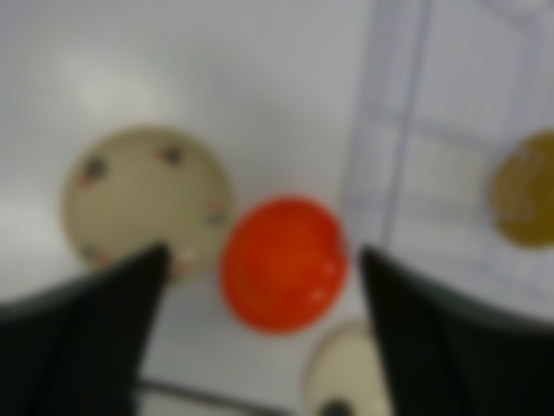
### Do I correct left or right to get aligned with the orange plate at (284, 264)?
right

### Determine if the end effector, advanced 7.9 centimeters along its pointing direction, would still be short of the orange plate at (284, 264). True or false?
true

